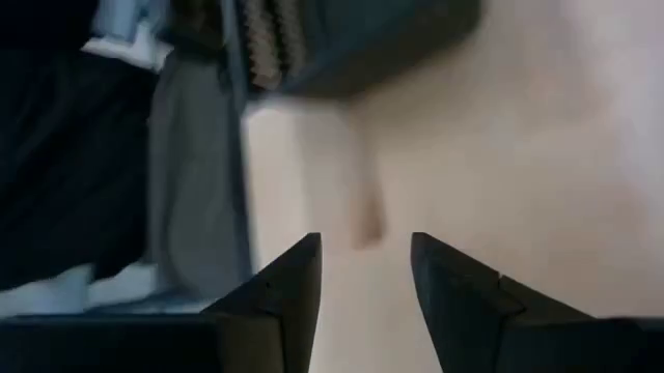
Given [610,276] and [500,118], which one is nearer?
[610,276]

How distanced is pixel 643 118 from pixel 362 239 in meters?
0.120

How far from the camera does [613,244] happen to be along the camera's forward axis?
11.6 centimetres

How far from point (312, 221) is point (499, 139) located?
0.342ft

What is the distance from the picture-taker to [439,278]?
0.273 ft

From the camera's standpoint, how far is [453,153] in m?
0.150

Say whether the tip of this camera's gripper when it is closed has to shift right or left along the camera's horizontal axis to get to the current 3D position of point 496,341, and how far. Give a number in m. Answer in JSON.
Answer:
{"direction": "right", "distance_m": 0.019}

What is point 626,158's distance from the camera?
116mm

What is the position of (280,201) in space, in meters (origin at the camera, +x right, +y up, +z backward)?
(-0.032, -0.008, -0.207)

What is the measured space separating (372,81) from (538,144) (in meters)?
0.080

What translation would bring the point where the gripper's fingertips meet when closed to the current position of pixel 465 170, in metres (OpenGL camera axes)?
(0.047, 0.026, -0.037)

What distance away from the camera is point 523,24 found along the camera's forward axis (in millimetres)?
137

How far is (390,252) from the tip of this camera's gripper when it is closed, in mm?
58

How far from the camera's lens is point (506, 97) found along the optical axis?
139 millimetres

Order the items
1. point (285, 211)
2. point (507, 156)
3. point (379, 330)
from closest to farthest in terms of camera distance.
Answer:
point (507, 156), point (379, 330), point (285, 211)

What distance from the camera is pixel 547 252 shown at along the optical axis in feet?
0.416

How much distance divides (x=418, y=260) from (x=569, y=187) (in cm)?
7.1

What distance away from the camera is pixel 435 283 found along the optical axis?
86 millimetres

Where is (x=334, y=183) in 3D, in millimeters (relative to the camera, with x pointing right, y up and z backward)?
(1, 2, -185)

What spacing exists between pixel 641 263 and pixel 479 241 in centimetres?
5.1

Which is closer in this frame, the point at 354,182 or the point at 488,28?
the point at 488,28

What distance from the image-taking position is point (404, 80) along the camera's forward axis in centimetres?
16.6

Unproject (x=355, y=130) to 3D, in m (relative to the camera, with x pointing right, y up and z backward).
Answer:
(0.012, 0.031, -0.180)

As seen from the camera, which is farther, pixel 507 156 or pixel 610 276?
pixel 507 156

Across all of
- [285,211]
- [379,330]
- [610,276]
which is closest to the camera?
[610,276]

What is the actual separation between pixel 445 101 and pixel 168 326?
0.484 ft

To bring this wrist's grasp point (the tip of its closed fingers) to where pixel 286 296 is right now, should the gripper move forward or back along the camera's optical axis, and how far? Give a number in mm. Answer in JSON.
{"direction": "back", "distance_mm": 45}
